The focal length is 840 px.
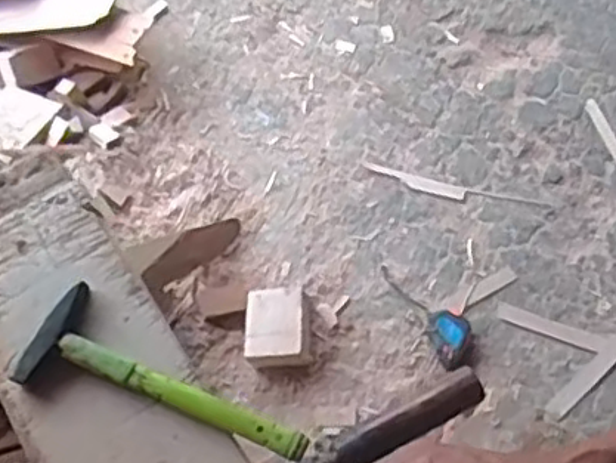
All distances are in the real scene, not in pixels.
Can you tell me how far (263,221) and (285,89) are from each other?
0.283m

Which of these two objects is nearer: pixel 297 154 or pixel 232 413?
pixel 232 413

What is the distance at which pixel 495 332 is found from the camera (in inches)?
54.68

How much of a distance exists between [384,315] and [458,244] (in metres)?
0.184

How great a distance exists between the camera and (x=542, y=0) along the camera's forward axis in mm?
1644

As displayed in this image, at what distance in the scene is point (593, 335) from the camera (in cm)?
136.5

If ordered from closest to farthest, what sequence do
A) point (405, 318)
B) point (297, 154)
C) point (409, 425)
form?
1. point (409, 425)
2. point (405, 318)
3. point (297, 154)

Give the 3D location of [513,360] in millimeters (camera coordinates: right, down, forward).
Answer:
(340, 213, 1367)

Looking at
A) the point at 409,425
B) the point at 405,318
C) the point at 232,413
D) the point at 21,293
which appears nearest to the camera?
the point at 409,425

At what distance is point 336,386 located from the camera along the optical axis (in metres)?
1.384

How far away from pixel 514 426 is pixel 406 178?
0.488 m

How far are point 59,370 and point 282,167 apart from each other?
90.6 centimetres

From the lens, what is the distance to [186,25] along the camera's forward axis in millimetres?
1720

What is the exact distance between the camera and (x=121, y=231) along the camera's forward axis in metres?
1.503

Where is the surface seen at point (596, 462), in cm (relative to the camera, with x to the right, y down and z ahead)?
(14.0, 11.3, 39.8)

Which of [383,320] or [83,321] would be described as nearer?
[83,321]

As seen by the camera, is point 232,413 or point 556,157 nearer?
point 232,413

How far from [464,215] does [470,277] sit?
4.86 inches

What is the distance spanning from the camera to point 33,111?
1.575m

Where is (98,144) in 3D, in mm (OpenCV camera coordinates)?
(-374, -158, 1580)

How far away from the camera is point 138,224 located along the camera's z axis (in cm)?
151.3

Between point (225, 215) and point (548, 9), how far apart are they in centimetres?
75.7

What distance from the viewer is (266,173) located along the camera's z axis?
1.571 m
